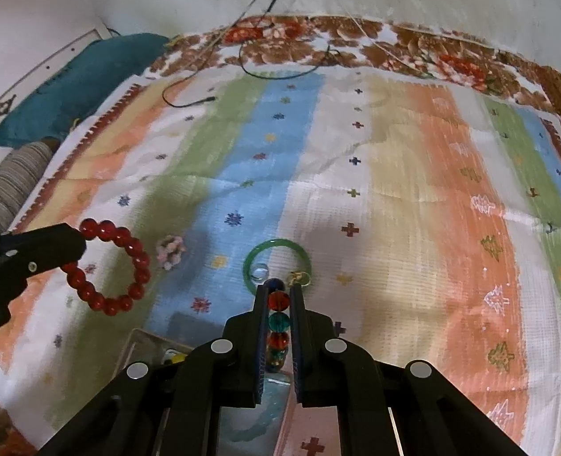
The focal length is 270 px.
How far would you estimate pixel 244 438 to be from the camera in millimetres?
185

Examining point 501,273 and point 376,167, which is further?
point 376,167

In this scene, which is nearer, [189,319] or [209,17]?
[189,319]

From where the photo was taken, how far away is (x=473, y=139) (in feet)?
1.27

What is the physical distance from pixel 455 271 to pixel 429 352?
0.325 feet

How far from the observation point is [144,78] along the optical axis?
710mm

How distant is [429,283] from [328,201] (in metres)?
0.15

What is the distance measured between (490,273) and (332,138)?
0.997ft

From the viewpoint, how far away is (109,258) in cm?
31.5

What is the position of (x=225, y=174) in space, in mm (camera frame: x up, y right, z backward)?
(77, -80, -385)

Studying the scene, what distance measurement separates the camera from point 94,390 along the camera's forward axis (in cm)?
20.7

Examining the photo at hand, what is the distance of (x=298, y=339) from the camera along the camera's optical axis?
83 millimetres

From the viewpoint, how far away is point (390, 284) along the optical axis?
0.850 ft

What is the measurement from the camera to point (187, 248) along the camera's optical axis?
12.55 inches

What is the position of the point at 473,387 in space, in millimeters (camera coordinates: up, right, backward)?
(-154, 187, -180)

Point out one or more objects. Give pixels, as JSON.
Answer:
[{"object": "multicoloured bead bracelet", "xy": [278, 321]}]

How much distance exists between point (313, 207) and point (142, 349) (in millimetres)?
245

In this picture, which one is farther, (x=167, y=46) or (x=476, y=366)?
(x=167, y=46)
